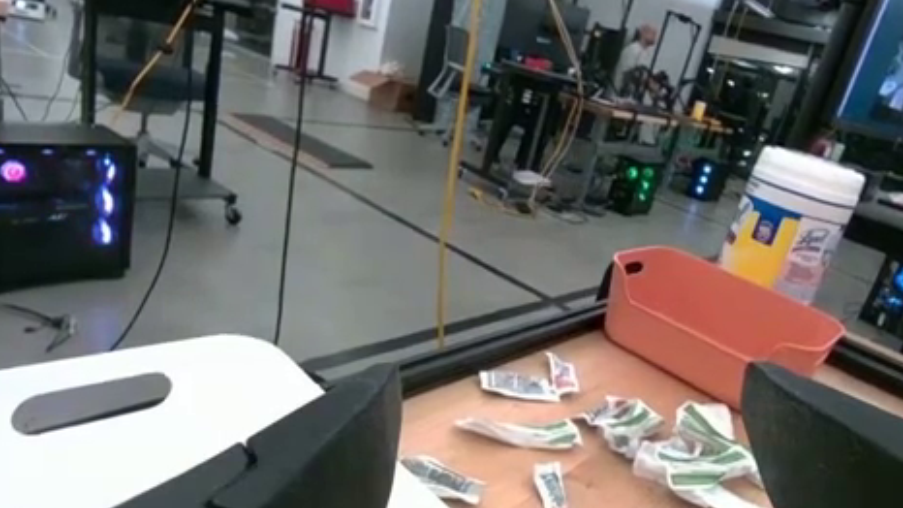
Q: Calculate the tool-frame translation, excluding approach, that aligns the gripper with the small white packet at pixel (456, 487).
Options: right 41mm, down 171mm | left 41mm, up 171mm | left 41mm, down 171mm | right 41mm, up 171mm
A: left 41mm, down 171mm
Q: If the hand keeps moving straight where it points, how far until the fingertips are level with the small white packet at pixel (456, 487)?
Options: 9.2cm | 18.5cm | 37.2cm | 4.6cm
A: 18.5cm
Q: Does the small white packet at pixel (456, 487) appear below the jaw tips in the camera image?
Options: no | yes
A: yes
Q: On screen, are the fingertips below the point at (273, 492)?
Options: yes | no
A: no
